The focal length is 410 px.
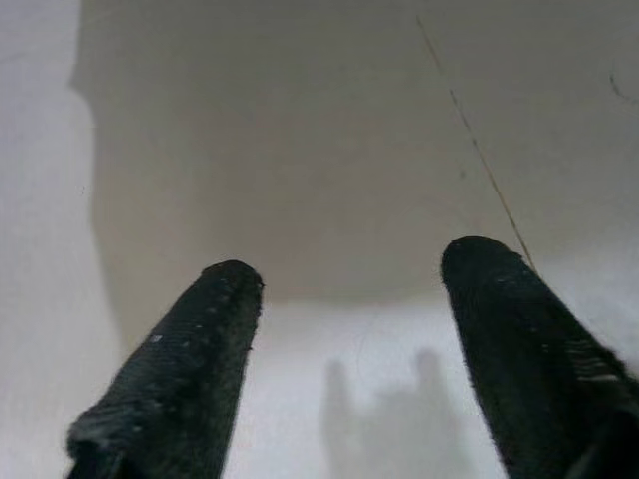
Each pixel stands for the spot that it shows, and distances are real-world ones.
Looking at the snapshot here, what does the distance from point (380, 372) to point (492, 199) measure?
0.456 ft

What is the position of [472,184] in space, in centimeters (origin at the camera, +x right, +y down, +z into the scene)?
(10.5, -3.9, 27.9)

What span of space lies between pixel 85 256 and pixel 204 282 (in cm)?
30.3

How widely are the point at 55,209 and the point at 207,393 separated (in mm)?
359

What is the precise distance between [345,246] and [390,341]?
72 mm

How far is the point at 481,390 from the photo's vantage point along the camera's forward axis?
7.8 cm

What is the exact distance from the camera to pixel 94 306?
324mm

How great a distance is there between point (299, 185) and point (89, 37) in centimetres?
26.1

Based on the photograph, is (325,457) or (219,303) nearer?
(219,303)

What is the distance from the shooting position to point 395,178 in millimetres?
291

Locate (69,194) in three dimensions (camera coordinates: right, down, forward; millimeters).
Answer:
(-217, -40, 350)

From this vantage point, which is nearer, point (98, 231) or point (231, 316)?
point (231, 316)

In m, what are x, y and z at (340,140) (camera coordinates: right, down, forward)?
(0.016, -0.076, 0.305)

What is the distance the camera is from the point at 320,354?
0.903 ft

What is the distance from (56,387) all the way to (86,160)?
0.189 metres

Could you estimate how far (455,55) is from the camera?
29.9 centimetres

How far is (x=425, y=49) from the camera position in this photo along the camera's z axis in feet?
1.001

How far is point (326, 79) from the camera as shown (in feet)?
1.041

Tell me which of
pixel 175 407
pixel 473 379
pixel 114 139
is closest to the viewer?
pixel 175 407

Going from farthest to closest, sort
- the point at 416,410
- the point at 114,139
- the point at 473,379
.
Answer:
the point at 114,139 → the point at 416,410 → the point at 473,379

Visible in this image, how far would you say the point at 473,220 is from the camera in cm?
27.5

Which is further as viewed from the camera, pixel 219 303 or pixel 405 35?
pixel 405 35

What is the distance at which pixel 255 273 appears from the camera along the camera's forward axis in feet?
0.313
